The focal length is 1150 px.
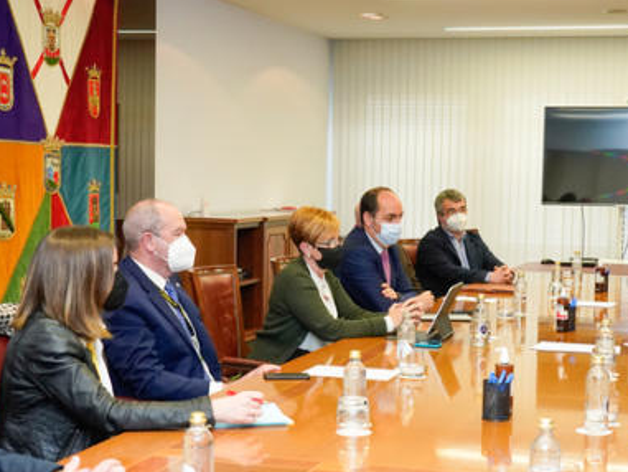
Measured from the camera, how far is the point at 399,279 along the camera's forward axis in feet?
22.7

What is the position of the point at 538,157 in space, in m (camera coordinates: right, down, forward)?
(2.43, -0.85, 12.42)

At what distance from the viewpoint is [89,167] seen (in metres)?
7.42

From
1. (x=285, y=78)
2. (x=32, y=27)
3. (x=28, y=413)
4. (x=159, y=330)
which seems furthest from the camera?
(x=285, y=78)

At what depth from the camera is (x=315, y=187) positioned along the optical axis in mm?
12605

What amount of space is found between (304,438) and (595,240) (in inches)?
387

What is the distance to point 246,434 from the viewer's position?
298 cm

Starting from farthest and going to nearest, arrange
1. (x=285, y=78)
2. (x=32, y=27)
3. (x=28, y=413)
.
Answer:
(x=285, y=78) > (x=32, y=27) > (x=28, y=413)

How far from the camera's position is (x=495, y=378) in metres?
3.13

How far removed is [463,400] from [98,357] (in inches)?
43.5

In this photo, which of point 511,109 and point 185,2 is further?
point 511,109

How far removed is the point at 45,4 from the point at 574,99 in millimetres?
6944

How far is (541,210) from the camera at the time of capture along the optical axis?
12458 mm

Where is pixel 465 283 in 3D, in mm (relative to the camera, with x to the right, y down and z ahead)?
(999, 309, 7524)

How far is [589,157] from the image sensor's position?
1165 cm

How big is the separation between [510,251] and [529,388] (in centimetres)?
897

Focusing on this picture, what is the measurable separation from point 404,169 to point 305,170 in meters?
1.22

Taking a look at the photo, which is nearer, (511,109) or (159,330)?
(159,330)

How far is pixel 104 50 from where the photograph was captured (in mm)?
7562

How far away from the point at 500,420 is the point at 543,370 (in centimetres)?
96

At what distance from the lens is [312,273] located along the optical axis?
5.38 m

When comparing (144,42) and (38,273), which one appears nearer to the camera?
(38,273)

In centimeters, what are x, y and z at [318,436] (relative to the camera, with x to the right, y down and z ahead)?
(1, 52, 297)
